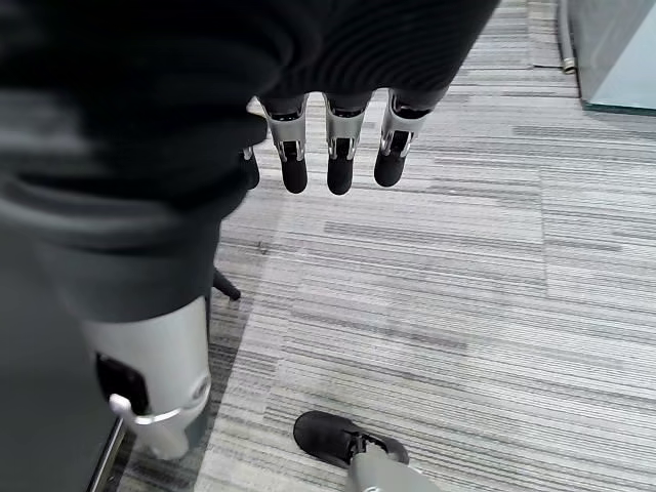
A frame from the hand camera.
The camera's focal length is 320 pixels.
Input: Of pixel (611,109) and pixel (49,265), which sits deeper in the scene?
Output: Pixel (611,109).
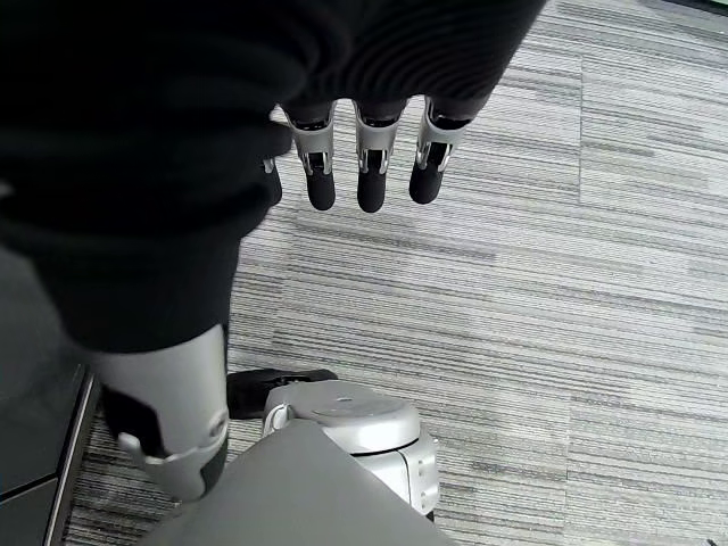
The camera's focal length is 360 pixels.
Input: Of pixel (320,56) and pixel (388,386), which sits deeper in the scene?
Output: Pixel (388,386).
